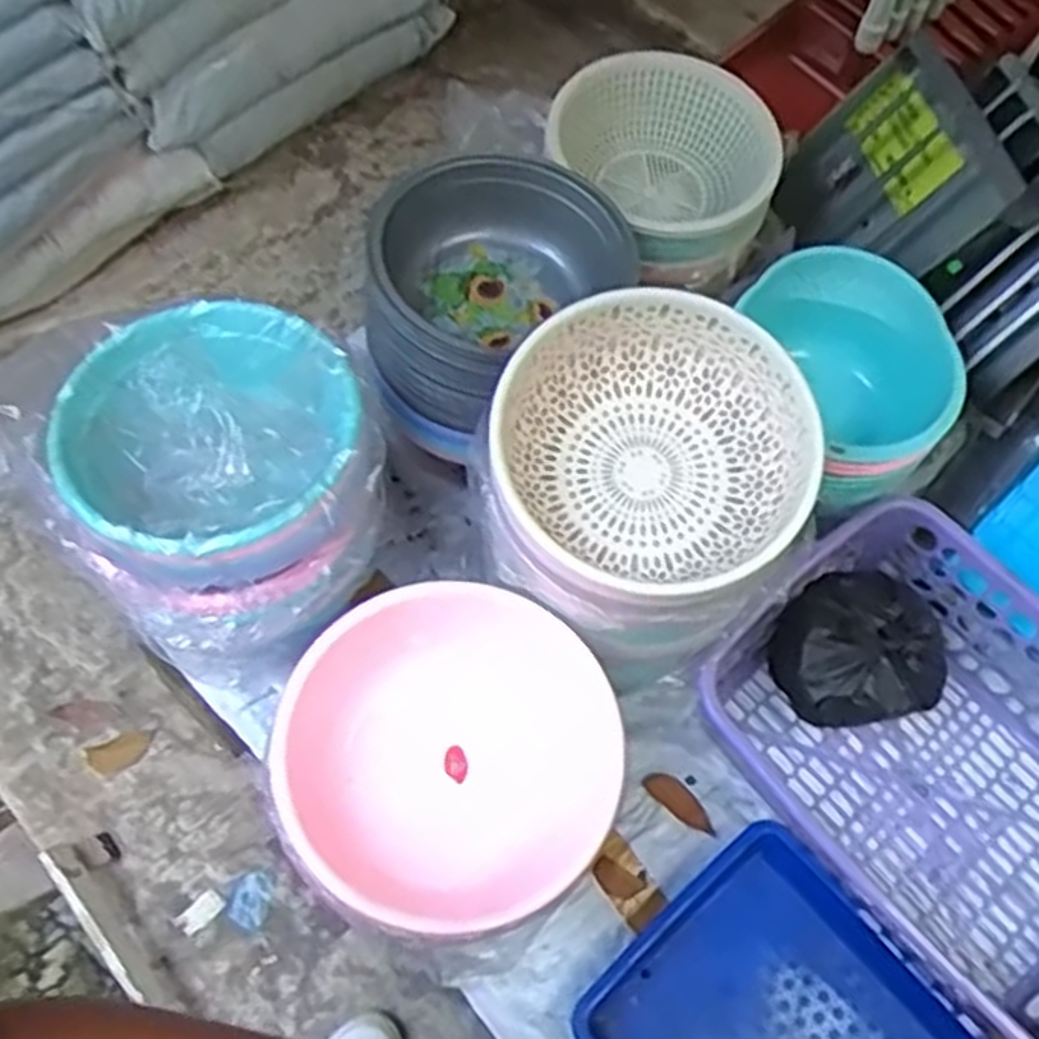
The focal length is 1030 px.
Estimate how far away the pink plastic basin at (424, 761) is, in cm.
83.5
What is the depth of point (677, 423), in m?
0.77
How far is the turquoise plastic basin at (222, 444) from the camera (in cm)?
83.1
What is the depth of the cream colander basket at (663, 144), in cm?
107.4
